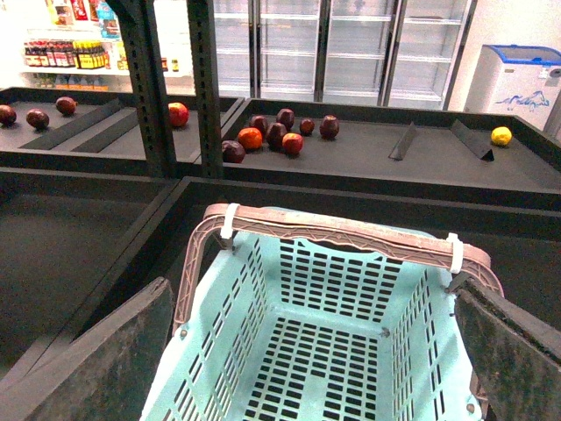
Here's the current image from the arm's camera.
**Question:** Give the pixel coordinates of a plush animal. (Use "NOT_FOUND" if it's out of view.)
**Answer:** NOT_FOUND

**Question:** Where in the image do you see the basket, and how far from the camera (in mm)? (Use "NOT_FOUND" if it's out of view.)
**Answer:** [333, 290], 563 mm

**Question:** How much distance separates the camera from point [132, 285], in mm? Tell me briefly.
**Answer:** Approximately 612 mm.

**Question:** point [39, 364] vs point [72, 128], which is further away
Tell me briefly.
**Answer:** point [72, 128]

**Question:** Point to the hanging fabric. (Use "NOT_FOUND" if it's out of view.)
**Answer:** NOT_FOUND

